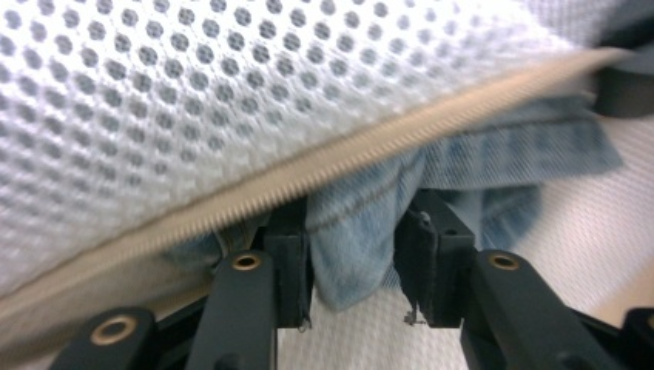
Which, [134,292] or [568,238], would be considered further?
[568,238]

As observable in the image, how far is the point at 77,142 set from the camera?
6.8 centimetres

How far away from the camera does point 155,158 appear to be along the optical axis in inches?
2.73

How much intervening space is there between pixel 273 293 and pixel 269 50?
0.050 m

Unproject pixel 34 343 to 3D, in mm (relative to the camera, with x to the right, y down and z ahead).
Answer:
(-68, 37, 77)

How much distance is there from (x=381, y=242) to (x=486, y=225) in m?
0.059

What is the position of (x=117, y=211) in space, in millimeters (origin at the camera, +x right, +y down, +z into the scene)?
(-40, 5, 65)

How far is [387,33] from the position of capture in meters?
0.067

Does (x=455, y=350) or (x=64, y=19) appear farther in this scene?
(x=455, y=350)

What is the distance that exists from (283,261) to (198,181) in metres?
0.024

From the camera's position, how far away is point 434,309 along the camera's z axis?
7.4cm

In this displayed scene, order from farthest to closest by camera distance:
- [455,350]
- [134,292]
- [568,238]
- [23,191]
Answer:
[568,238], [455,350], [134,292], [23,191]

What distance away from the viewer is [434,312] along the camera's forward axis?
74mm

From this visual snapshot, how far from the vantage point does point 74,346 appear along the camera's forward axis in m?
0.052

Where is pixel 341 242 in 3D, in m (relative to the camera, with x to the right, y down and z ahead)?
(0.004, 0.013, 0.076)

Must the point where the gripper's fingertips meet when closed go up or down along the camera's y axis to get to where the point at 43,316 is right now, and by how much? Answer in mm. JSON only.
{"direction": "down", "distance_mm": 23}

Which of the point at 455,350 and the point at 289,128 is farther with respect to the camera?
the point at 455,350

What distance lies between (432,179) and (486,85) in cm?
3.2

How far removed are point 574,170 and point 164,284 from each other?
0.373 feet

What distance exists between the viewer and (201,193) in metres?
0.065

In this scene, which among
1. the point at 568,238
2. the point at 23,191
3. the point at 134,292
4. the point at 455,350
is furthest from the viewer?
the point at 568,238

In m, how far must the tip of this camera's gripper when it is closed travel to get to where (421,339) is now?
0.053

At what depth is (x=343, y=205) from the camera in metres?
0.075

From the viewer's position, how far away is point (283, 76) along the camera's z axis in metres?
0.073

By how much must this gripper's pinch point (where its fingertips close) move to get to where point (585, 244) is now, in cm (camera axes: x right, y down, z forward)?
(11.4, 2.2, 4.6)

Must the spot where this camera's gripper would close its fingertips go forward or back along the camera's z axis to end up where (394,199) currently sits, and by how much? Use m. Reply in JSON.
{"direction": "back", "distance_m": 0.032}
